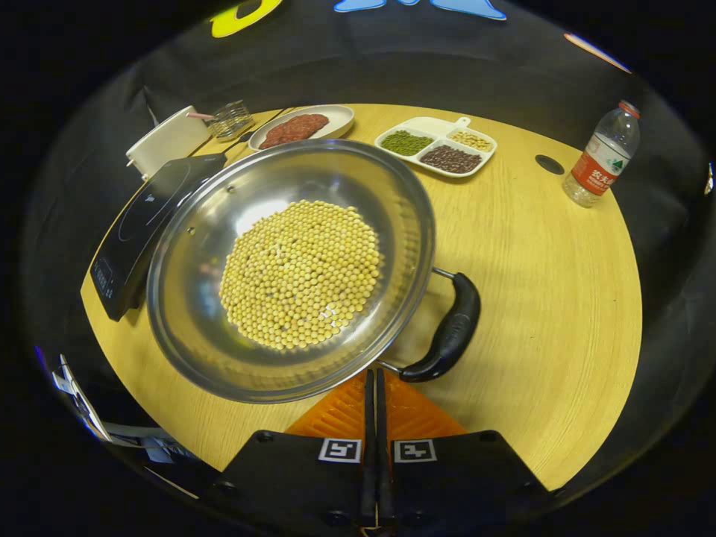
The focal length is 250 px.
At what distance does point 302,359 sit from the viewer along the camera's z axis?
0.166m

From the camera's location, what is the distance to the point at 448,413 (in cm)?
14.6

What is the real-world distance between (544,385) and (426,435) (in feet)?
0.518

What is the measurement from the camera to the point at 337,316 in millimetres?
185

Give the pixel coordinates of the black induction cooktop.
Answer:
(136, 223)

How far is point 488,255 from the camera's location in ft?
0.692

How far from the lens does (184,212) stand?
0.695ft

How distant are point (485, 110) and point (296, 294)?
1.730 feet

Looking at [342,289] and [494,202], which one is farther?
[494,202]

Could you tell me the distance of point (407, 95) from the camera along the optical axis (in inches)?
15.02

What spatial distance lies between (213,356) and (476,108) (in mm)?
616

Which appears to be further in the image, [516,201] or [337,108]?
[337,108]

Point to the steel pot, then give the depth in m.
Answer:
(195,253), 0.219 m

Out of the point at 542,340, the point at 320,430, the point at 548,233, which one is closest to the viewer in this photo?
the point at 320,430

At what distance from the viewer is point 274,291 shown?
0.204 meters

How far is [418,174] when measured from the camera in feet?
0.922

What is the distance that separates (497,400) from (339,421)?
14.3 cm

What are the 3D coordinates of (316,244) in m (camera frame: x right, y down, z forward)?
(-0.038, -0.025, 0.218)

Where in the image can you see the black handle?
(453, 332)

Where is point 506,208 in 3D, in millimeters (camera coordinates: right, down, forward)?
(173, -82, 235)
